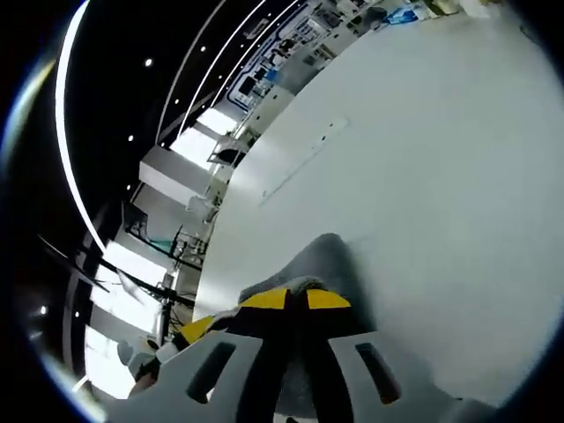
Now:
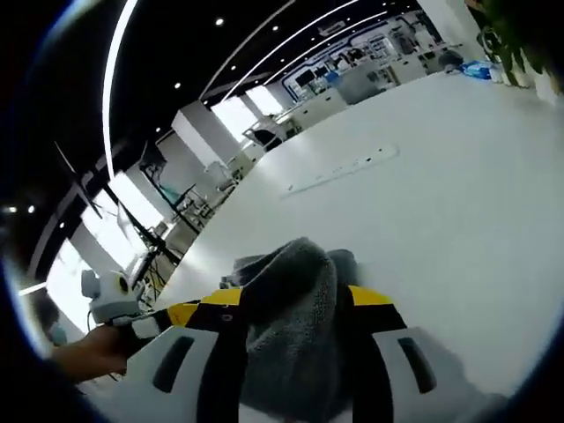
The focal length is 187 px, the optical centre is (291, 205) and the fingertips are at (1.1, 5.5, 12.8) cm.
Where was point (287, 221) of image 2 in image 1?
[272, 225]
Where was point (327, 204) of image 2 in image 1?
[301, 195]
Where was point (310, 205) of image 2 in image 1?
[287, 202]
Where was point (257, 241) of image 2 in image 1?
[255, 259]
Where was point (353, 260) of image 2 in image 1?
[340, 239]
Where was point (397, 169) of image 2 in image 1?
[352, 136]
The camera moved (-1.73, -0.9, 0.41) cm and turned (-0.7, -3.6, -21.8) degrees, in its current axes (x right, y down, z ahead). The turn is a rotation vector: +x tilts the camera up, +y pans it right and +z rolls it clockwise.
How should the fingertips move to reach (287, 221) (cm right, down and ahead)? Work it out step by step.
Match in image 1: (272, 225)
Lens distortion: small
With the camera's turn undone = (272, 225) rotated by (0.7, 3.6, 21.8) degrees = (278, 216)
Parallax in x = 278 - 287 = -9 px, too small to triangulate
Depth ~ 34.5 cm
Right of the camera = (x - centre x) * depth / focal length = (287 - 291) * 34.5 / 187 = -0.7 cm
Down from the camera = (y - centre y) * depth / focal length = (221 - 205) * 34.5 / 187 = 3.0 cm
From the fingertips = (right, down, depth) - fingertips = (-0.7, 3.0, 34.5) - (1.1, 5.5, 12.8) = (-1.8, -2.5, 21.7) cm
Would closing now pinch that exact spot? no
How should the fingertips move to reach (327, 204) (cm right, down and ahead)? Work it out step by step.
Match in image 1: (301, 195)
Lens distortion: small
With the camera's turn undone = (301, 195) rotated by (0.7, 3.6, 21.8) degrees = (316, 199)
Parallax in x = 316 - 327 = -11 px
Pixels from centre = 316 - 291 = 25 px
Depth = (focal length * move right - pixels from centre * move ahead) / parallax = (187 * (-1.73) - 25 * 0.41) / (-11) = (-323.51 - 10.25) / (-11) = -333.76 / (-11) = 30.3 cm
Right of the camera = (x - centre x) * depth / focal length = (327 - 291) * 30.3 / 187 = 5.8 cm
Down from the camera = (y - centre y) * depth / focal length = (204 - 205) * 30.3 / 187 = -0.2 cm
From the fingertips = (right, down, depth) - fingertips = (5.8, -0.2, 30.3) - (1.1, 5.5, 12.8) = (4.7, -5.7, 17.5) cm
Would closing now pinch that exact spot? no
